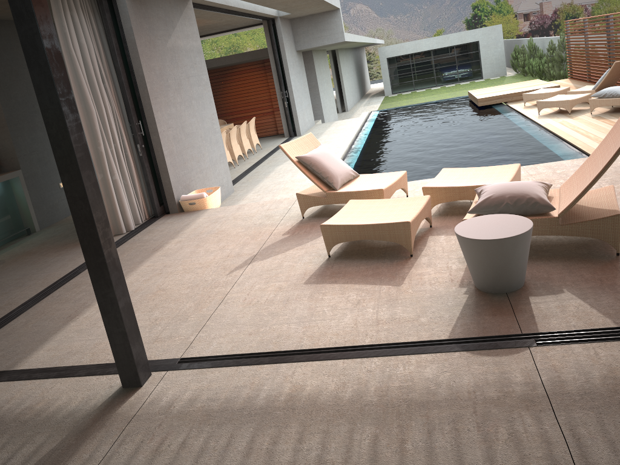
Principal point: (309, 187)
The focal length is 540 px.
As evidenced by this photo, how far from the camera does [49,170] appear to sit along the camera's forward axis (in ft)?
26.2

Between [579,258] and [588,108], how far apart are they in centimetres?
843

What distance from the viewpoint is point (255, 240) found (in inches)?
211

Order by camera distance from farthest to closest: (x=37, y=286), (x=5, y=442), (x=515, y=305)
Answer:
(x=37, y=286)
(x=515, y=305)
(x=5, y=442)

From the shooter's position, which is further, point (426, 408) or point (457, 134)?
point (457, 134)

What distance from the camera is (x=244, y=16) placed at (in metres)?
12.3

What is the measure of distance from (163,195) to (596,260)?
5.31 metres

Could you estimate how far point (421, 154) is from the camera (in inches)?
376

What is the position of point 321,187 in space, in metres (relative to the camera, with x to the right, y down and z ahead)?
(0.12, 0.00, 5.56)

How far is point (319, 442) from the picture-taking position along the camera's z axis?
2.30 meters

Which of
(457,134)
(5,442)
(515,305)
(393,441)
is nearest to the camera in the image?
(393,441)

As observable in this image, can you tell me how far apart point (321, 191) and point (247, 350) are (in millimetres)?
2796

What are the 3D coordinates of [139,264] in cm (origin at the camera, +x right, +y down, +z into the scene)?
(-168, 76, 527)

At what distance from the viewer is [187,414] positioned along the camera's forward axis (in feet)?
8.79

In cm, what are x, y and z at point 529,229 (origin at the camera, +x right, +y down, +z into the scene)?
(132, 25, 322)

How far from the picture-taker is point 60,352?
3688 mm

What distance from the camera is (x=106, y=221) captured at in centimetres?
289

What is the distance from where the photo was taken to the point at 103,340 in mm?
3740

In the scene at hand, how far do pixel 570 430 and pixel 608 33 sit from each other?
13.2 m

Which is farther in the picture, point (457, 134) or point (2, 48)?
point (457, 134)

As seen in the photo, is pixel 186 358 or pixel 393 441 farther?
pixel 186 358

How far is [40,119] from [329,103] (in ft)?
45.2

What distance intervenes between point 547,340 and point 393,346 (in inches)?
31.1
